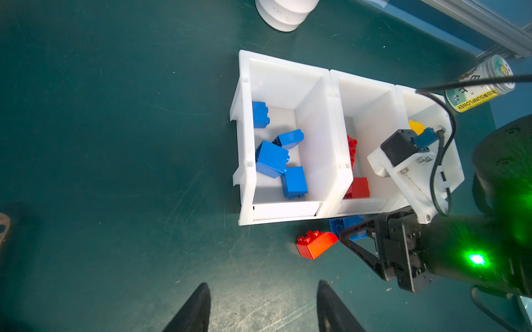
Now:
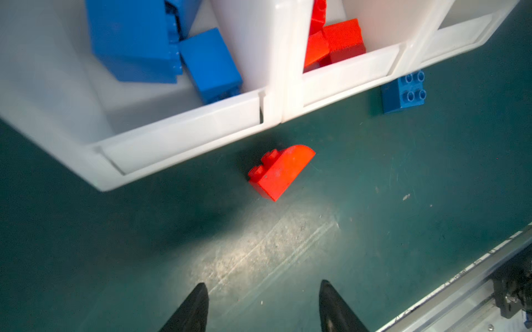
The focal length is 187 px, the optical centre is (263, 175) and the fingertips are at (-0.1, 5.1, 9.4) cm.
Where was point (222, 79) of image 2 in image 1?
[300, 189]
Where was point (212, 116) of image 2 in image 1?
[299, 207]
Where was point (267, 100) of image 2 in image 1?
[322, 207]
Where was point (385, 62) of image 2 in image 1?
[379, 204]
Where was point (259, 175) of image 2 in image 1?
[307, 242]
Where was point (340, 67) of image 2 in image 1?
[357, 201]
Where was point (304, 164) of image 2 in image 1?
[331, 244]
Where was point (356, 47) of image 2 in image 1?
[365, 192]
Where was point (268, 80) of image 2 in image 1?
[325, 199]
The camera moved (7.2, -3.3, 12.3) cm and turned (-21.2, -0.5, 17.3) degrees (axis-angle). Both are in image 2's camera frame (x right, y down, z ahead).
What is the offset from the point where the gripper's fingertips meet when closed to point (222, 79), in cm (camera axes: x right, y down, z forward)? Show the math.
Match in image 1: (300, 189)
Lens distortion: small
With the camera's turn undone = (300, 189) rotated by (21.2, 0.5, -17.3) degrees = (295, 106)
Parallax in x = 295 − 222 = 73 px
Pixels from centre = 295 − 263 = 32 px
Depth = (focal length × move right − pixels from centre × move ahead) / parallax = (187 × 7.2 − 32 × 12.3) / 73 = (1346.4 − 393.6) / 73 = 952.8 / 73 = 13.1 cm
Right of the camera ≈ -2.8 cm
Down from the camera ≈ -6.3 cm
Offset = (right, down, depth) − fingertips = (-2.8, -6.3, 13.1) − (-0.1, 5.1, 9.4) = (-2.7, -11.4, 3.7) cm
Would the fingertips close on that exact spot? no
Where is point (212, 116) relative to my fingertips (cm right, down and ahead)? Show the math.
Match in image 1: (299, 207)
Lens distortion: small
With the camera's turn undone = (299, 207) rotated by (21.2, 0.5, -17.3) degrees = (299, 125)
Parallax in x = 299 − 212 = 87 px
Pixels from centre = 299 − 263 = 36 px
Depth = (focal length × move right − pixels from centre × move ahead) / parallax = (187 × 7.2 − 36 × 12.3) / 87 = (1346.4 − 442.8) / 87 = 903.6 / 87 = 10.4 cm
Right of the camera ≈ -2.8 cm
Down from the camera ≈ -3.1 cm
Offset = (right, down, depth) − fingertips = (-2.8, -3.1, 10.4) − (-0.1, 5.1, 9.4) = (-2.7, -8.2, 1.0) cm
Would the fingertips close on that exact spot? no
